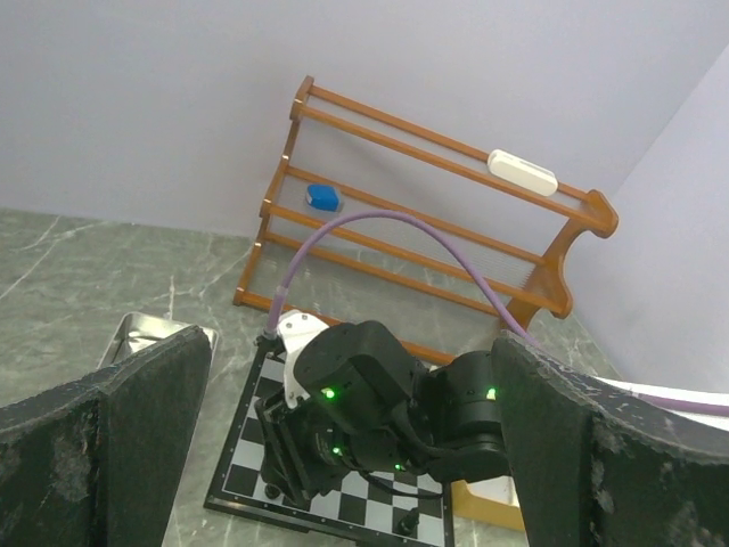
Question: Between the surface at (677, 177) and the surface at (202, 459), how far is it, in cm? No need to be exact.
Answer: 98 centimetres.

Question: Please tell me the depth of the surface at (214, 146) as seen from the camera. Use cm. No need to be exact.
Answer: 76 centimetres.

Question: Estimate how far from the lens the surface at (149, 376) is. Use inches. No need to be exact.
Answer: 4 inches.

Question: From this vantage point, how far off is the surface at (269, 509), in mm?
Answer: 512 millimetres.

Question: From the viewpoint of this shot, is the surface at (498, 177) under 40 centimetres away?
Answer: No.

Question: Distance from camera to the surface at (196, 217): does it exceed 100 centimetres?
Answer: No.

